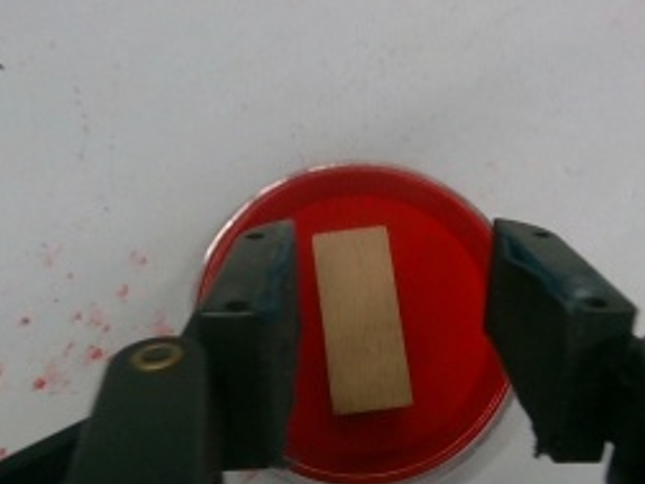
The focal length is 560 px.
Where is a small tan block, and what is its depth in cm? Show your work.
Pixel: (359, 318)
Opposite edges: (350, 231), (373, 412)
Apparent span = √((373 − 350)² + (412 − 231)²) = 182 px
Physical span ≈ 3.4 cm
Depth = focal length × physical span ÷ apparent span = 560 × 3.4 ÷ 182 = 10.5 cm
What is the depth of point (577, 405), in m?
0.080
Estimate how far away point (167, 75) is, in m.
0.157
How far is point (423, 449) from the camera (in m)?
0.123
